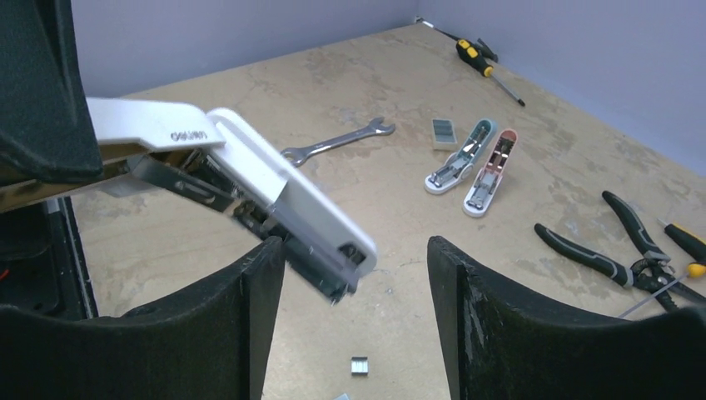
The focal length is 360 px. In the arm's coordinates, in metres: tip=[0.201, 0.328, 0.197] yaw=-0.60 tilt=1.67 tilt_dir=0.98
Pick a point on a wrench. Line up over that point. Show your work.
Wrench: at (297, 154)
Where the gripper would land: (354, 269)
Offset right in the picture ≈ -0.071 m
Offset up in the picture ≈ 0.280 m
Picture right, in the arm's axes = (cos(yaw), sin(yaw)) = (cos(-0.60), sin(-0.60)) = (0.825, -0.565)
Picture up, in the arm's axes = (-sin(yaw), cos(yaw)) = (0.565, 0.825)
Move = offset right × picture right + offset up × picture up = -0.071 × (0.825, -0.565) + 0.280 × (0.565, 0.825) = (0.100, 0.271) m
Goal = tip + move = (0.201, 0.328) + (0.100, 0.271) = (0.301, 0.599) m
Length of the move = √(0.100² + 0.271²) = 0.289 m
Lined up already (within 0.02 m)? 0.289 ≥ 0.02, so no
